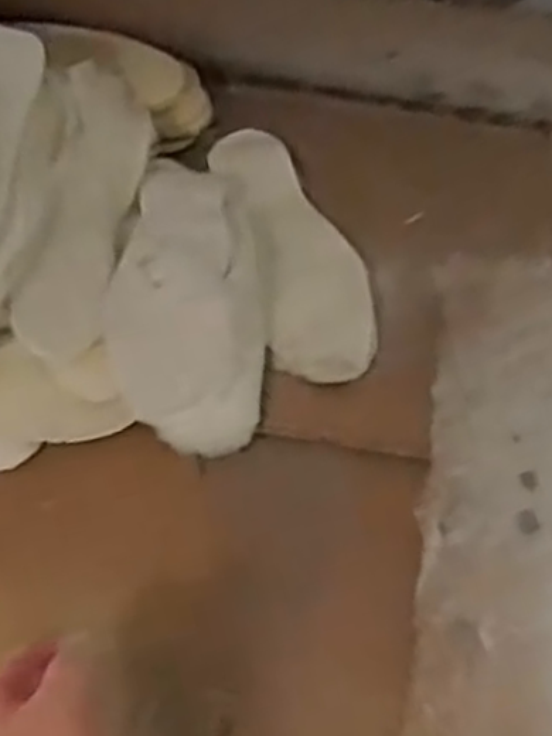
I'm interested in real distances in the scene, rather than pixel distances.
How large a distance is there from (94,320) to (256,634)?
10.02 inches

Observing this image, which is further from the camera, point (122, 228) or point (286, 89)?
point (286, 89)

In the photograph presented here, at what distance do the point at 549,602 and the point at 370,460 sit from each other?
0.158m

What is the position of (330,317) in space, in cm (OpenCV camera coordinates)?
(4.1, -3.7, 77.5)

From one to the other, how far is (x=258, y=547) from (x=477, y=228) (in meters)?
0.333

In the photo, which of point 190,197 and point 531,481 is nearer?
point 531,481

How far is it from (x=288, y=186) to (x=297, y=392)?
20.2 centimetres

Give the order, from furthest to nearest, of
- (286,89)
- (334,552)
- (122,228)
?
1. (286,89)
2. (122,228)
3. (334,552)

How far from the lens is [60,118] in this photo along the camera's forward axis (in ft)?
2.566

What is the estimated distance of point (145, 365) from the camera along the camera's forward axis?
28.40 inches

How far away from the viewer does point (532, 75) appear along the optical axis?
87.1 centimetres

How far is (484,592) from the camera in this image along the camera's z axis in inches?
25.44

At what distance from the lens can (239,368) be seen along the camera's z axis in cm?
73.5

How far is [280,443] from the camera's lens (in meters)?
0.731

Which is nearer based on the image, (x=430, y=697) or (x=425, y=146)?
(x=430, y=697)

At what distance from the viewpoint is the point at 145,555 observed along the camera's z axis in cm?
69.7

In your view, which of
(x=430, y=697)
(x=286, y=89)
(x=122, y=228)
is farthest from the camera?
(x=286, y=89)

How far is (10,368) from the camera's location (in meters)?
0.721

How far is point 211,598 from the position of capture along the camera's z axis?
26.51 inches

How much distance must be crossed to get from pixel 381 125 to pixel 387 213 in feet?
0.364

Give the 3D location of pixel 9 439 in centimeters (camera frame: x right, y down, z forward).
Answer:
(-19.0, 5.2, 72.9)

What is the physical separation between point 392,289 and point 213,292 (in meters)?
0.149

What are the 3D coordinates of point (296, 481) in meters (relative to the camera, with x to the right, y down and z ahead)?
(0.015, 0.081, 0.714)
